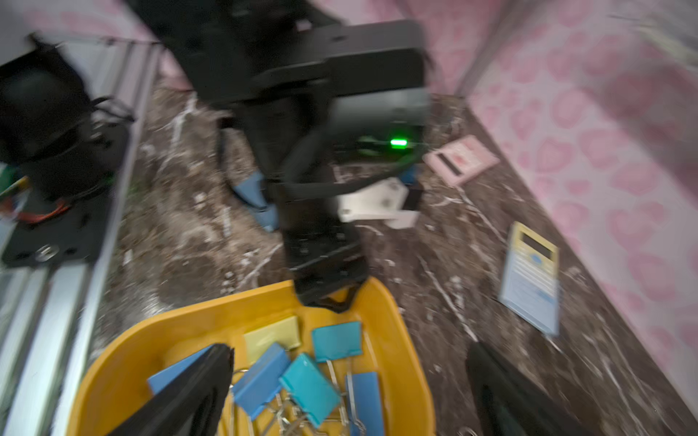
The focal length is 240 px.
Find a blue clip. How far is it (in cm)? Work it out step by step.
Pixel: (258, 386)
Endpoints: (250, 368), (277, 393)
Span in the image = √((277 - 250)² + (393 - 368)²) = 37 px
Real span ≈ 3.4 cm
Distance = focal length × real span / span in the image = 240 × 3.4 / 37 = 22.1 cm
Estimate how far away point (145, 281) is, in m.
0.262
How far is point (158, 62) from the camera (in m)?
0.445
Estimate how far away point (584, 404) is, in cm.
30.8
